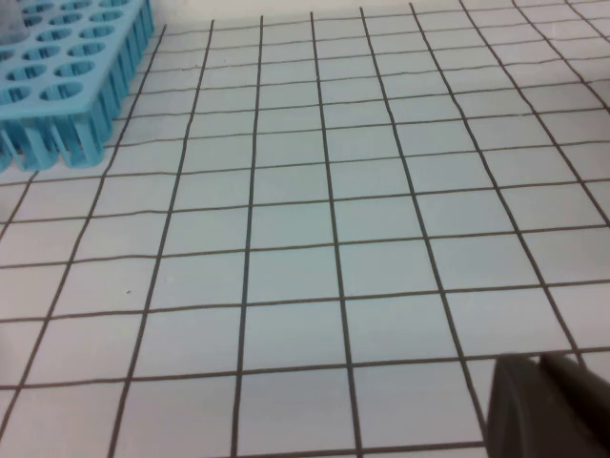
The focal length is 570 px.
Prompt: Depth of the spot at column 562, row 174 from the viewer? Give it in centimetres. Answer in a sentence.
Response: From the lens, the spot at column 562, row 174 is about 36.5 centimetres away.

Prompt: dist the spot at column 459, row 136 to the spot at column 118, row 122? Give it in centimetres. Answer in a sentence.
Response: The distance of the spot at column 459, row 136 from the spot at column 118, row 122 is about 24.8 centimetres.

Prompt: Would you say the spot at column 437, row 224 is behind the spot at column 338, row 62, depth-wise, from the camera's view? True or false?
Response: False.

Prompt: Estimate how far from the lens the spot at column 118, row 122 is. Give it in centimetres. Answer in a sentence.
Response: The estimated depth of the spot at column 118, row 122 from the camera is 43.2 centimetres.

Prompt: So how far away from us is the spot at column 28, row 68 in this picture? Give it in centimetres. Answer in a sentence.
Response: The camera's distance to the spot at column 28, row 68 comes out to 39.1 centimetres.

Prompt: Could you tell me how far apart the spot at column 28, row 68 and the spot at column 562, row 174 really are? Give it in centimetres. Answer in a sentence.
Response: The spot at column 28, row 68 and the spot at column 562, row 174 are 35.7 centimetres apart.

Prompt: Tell me the distance between the camera and the spot at column 364, row 100. Give it in centimetres. Answer in a sentence.
Response: The depth of the spot at column 364, row 100 is 44.5 centimetres.

